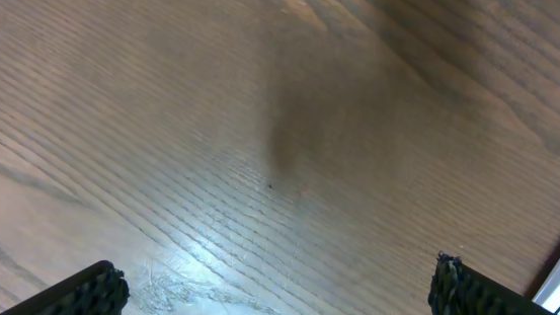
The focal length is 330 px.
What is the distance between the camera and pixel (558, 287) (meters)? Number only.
0.195

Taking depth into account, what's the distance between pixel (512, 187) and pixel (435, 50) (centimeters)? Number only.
10.4

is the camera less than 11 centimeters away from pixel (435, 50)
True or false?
False.

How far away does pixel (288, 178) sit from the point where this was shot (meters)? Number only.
0.221

